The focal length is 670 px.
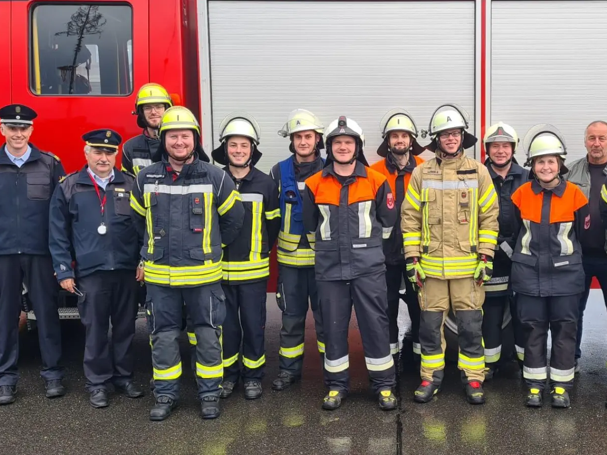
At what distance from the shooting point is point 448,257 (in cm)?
428

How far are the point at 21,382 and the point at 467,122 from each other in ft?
12.3

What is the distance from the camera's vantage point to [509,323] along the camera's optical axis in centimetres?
491

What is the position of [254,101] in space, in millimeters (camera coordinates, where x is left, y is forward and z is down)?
(361, 4975, -937)

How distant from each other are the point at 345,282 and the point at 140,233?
1.36m

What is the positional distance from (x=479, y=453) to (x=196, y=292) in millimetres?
1916

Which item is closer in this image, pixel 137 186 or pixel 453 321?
pixel 137 186

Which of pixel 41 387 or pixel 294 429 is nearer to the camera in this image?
pixel 294 429

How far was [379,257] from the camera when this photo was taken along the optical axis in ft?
13.9

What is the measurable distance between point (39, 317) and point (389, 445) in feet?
8.22

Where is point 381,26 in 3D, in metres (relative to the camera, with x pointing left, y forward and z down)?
(-0.58, 4.92, -1.49)

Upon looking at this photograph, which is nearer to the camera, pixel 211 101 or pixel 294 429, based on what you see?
pixel 294 429

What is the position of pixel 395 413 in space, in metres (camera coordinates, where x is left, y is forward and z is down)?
(-0.58, 4.19, 1.17)

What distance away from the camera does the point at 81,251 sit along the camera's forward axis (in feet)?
14.5

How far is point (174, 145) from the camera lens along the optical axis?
13.6 feet

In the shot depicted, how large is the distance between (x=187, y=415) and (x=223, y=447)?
564mm

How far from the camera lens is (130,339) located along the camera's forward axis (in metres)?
4.65

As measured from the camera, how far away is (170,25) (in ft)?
15.9

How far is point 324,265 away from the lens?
4.24 metres

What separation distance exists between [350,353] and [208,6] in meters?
2.95

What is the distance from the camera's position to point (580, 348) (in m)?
5.61
